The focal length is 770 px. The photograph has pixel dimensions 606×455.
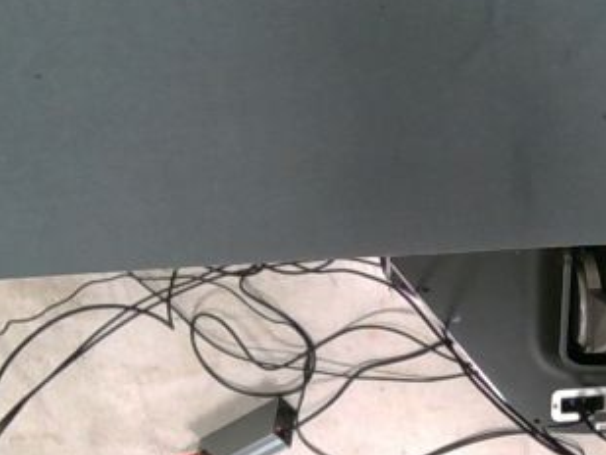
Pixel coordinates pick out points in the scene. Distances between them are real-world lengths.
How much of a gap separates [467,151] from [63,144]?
0.382 feet

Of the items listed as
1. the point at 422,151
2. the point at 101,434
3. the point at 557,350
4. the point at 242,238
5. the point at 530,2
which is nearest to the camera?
the point at 530,2

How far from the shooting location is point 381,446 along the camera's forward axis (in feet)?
4.827

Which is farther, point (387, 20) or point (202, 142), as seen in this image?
point (202, 142)

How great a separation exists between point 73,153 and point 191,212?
36mm

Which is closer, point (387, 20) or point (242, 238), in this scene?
point (387, 20)

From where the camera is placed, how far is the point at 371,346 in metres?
1.356

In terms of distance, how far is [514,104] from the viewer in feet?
0.704

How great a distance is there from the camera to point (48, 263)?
25.8cm

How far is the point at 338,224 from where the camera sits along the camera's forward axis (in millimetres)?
240

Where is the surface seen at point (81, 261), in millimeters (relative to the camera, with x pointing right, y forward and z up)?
(-69, 257, -12)

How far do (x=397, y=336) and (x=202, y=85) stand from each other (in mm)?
1157

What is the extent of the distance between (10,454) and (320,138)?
155.5 cm

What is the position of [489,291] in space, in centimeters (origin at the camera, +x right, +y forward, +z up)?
(22.6, 90.7, -7.7)

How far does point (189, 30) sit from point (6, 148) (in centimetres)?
6.6

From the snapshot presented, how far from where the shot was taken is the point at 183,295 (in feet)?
4.411

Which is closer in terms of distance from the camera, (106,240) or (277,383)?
(106,240)

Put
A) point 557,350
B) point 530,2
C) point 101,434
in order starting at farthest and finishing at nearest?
1. point 101,434
2. point 557,350
3. point 530,2

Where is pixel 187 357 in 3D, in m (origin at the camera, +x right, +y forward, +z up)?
(-0.205, 1.413, -0.238)

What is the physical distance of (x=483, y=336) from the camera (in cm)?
94.0

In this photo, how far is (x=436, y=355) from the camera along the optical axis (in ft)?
4.399

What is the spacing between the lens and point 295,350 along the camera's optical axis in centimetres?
137.7

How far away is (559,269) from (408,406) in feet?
2.038
